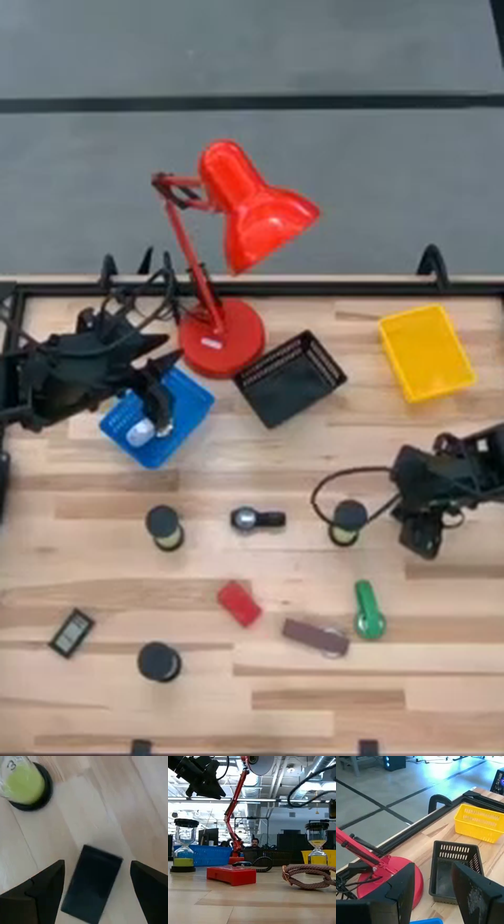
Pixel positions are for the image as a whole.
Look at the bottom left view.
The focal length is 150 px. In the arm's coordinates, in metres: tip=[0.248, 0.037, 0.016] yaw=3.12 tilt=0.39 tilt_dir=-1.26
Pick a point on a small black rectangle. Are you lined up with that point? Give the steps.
Small black rectangle: at (93, 882)
Spot straight below the gripper: (99, 862)
Offset right in the image ≈ -0.006 m
Offset up in the image ≈ -0.017 m
Image right, in the arm's axes = (cos(yaw), sin(yaw)) = (cos(3.12), sin(3.12)) = (-1.000, 0.022)
Image up, in the arm's axes = (-sin(yaw), cos(yaw)) = (-0.022, -1.000)
Move = offset right · image right + offset up · image up = -0.006 · (-1.000, 0.022) + (-0.017) · (-0.022, -1.000) = (0.006, 0.017) m
Target = tip + move = (0.248, 0.037) + (0.006, 0.017) = (0.254, 0.054) m
Distance to move = √(0.006² + 0.017²) = 0.018 m
Lined up (within 0.02 m)? 0.018 < 0.02, so yes
